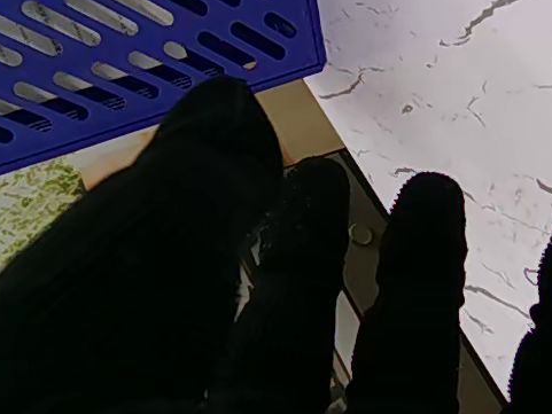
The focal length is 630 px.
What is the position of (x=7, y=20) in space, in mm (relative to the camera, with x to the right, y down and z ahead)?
(-159, -114, 406)

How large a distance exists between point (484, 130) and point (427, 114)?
0.186 ft

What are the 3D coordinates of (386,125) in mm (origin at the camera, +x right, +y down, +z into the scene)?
(74, -55, 414)

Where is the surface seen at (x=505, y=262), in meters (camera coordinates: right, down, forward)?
(0.123, 0.030, 0.322)

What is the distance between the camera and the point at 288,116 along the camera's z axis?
75.9 centimetres

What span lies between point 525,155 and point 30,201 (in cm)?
57.0

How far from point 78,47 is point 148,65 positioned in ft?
0.151

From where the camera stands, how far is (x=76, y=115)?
0.452 metres

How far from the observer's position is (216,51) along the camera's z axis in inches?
17.83

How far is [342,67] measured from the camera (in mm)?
450

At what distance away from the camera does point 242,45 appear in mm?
453

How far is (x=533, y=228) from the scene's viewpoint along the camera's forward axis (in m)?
0.286

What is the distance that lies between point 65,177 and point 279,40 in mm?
358

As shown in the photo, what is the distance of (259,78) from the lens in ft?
1.545

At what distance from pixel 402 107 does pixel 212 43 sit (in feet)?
0.500

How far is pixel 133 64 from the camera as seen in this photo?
43.9 centimetres

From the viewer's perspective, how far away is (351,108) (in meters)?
0.466
